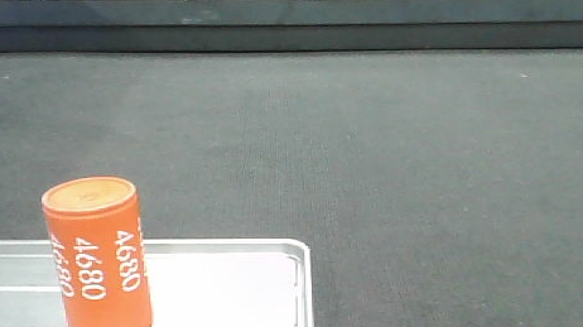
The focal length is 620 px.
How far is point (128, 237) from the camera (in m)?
0.320
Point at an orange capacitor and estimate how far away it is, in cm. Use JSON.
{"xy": [91, 212], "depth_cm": 30.4}
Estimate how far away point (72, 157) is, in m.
0.598
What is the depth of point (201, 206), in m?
0.497
